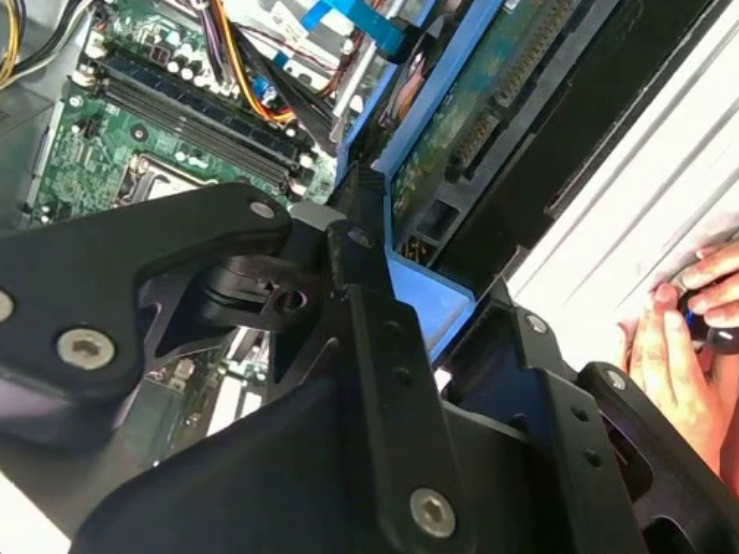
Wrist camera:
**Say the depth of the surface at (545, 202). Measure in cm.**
approx. 11.9 cm

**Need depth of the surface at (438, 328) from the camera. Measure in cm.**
approx. 13.5 cm

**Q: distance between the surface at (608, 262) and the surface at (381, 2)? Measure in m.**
approx. 0.288 m

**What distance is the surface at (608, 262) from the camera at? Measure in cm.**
approx. 46.9 cm

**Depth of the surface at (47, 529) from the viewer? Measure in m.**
approx. 0.063 m

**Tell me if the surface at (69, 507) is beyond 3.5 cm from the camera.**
yes

